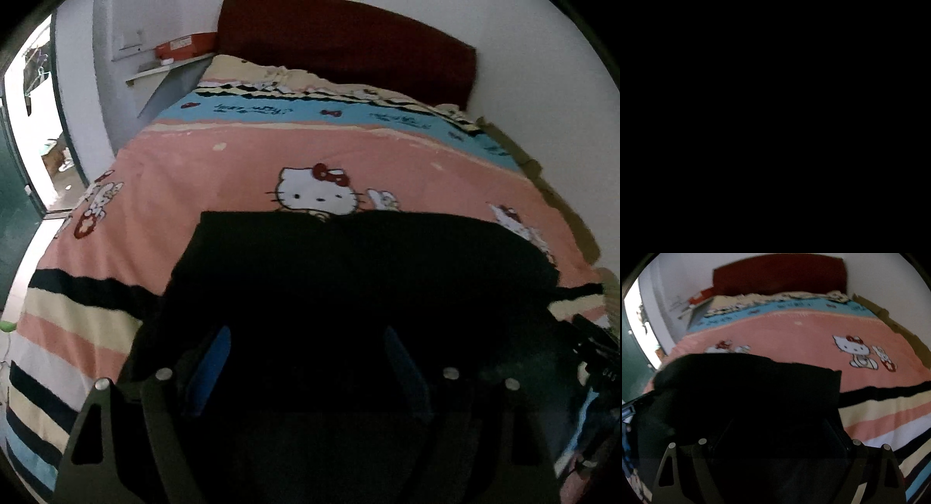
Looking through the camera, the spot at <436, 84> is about 90.4 cm away.
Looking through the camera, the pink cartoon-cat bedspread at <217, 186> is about 34.7 cm away.
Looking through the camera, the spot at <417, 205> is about 40.2 cm away.
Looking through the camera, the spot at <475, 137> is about 78.9 cm away.
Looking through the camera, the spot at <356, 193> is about 39.2 cm away.
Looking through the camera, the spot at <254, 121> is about 56.8 cm away.
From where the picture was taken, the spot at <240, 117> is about 58.3 cm away.
